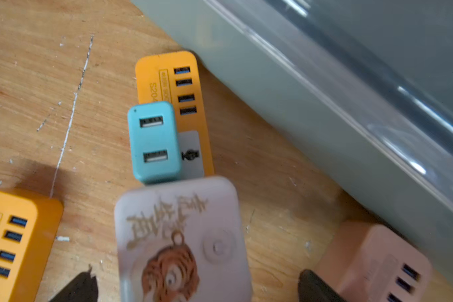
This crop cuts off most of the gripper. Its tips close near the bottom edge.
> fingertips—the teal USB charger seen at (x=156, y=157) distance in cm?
5.9 centimetres
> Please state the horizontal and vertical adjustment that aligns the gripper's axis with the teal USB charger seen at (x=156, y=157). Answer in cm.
2.1 centimetres to the left; 3.6 centimetres up
